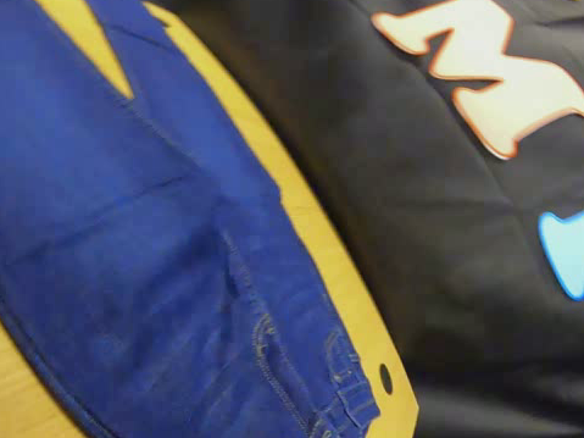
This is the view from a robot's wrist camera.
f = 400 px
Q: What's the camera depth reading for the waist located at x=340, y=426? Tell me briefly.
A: Around 30.8 centimeters.
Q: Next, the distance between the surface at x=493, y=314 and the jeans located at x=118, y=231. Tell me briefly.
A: roughly 64.5 centimeters
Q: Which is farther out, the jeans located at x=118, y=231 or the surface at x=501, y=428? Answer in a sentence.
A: The surface at x=501, y=428, it's more distant.
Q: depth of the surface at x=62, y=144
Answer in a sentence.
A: Its depth is about 22.6 centimeters.
